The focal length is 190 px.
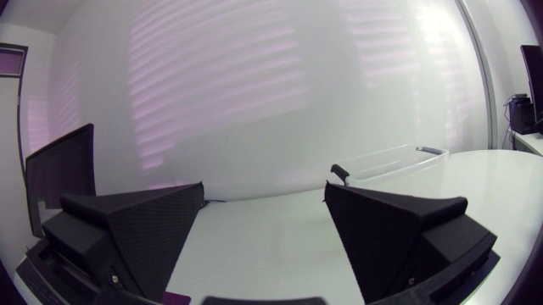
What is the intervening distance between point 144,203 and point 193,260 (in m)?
0.489

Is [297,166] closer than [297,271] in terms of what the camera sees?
No

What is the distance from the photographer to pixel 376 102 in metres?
0.738

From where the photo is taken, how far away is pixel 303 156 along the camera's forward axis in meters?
0.793

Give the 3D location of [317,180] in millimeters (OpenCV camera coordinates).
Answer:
(234, 184, 793)

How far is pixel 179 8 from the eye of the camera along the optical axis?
2.631 feet

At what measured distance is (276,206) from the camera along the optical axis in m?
0.695

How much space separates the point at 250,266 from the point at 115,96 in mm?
1144

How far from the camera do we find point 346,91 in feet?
2.464

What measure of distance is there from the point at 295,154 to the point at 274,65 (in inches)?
15.31

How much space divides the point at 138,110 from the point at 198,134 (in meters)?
0.402

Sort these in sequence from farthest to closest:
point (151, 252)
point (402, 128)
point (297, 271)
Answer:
1. point (402, 128)
2. point (297, 271)
3. point (151, 252)

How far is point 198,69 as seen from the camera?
81.7 centimetres

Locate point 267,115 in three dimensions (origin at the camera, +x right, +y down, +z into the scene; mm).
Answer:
(17, -94, 798)

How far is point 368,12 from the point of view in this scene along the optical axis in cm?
69.8

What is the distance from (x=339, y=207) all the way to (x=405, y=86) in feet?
3.066

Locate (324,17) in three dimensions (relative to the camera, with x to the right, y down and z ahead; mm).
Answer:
(282, -560, 731)

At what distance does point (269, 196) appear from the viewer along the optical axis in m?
0.825

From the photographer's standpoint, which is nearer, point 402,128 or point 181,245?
point 181,245

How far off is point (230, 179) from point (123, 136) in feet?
2.264

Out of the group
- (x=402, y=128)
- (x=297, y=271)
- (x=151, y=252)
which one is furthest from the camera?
(x=402, y=128)

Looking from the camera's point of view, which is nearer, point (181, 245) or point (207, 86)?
point (181, 245)

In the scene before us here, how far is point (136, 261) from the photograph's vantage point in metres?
0.043
